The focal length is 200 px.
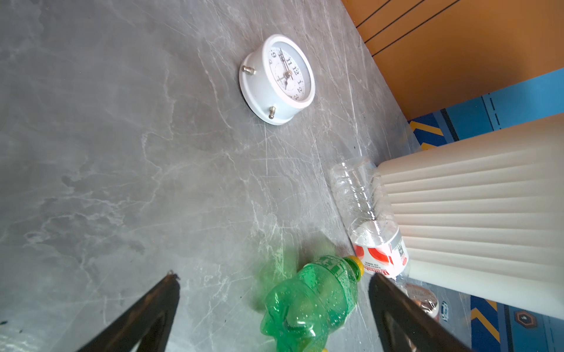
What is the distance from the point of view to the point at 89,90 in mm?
153

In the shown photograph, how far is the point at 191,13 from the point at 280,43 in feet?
0.325

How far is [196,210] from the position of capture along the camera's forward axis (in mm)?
186

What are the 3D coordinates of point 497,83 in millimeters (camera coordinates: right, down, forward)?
(461, -173, 410)

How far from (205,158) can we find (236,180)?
3.8 centimetres

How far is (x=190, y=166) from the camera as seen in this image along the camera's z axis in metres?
0.189

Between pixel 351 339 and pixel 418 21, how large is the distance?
1.807 feet

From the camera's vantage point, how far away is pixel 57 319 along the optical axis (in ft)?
0.416

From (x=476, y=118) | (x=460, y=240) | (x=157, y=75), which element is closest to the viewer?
(x=157, y=75)

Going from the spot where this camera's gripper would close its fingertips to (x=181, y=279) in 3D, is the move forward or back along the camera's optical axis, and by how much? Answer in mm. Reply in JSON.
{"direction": "forward", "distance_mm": 77}

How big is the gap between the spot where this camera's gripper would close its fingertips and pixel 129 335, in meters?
0.055

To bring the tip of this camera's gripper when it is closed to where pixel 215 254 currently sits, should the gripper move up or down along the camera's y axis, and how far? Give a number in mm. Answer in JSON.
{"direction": "down", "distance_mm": 23}

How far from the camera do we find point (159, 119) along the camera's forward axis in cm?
17.9

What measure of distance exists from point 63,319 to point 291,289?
16.3cm

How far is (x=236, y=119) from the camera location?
22.5 centimetres

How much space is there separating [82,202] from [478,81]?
667 mm

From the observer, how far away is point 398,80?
0.487m

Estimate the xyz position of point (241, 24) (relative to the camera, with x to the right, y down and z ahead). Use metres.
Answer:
(-0.042, -0.175, 0.250)

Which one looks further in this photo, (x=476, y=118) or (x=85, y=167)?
(x=476, y=118)

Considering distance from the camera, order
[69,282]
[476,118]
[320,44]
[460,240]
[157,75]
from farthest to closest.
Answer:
[476,118]
[320,44]
[460,240]
[157,75]
[69,282]

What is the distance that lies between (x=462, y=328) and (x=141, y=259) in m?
0.827

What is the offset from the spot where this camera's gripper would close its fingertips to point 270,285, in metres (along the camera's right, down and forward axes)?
(-0.004, 0.067, 0.126)

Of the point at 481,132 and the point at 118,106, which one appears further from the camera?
the point at 481,132

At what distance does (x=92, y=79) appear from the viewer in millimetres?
155

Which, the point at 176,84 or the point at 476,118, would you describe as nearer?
the point at 176,84

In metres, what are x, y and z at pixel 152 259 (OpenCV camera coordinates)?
(-0.100, 0.066, 0.161)

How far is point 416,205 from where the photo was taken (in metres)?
0.305
